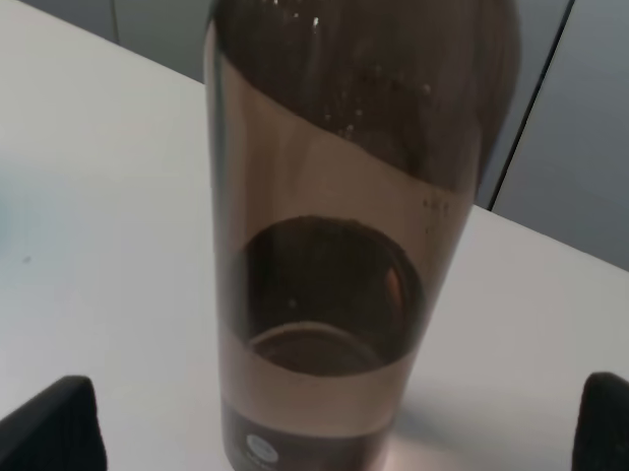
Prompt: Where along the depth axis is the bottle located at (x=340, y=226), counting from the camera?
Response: 14.1 cm.

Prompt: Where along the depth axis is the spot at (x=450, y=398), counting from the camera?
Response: 28.0 cm.

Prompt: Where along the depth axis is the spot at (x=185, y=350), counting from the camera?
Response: 28.3 cm.

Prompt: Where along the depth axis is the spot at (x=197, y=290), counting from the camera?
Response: 30.6 cm.

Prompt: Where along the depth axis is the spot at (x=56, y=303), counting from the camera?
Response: 29.3 cm.

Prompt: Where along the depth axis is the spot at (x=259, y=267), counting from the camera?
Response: 15.5 cm.

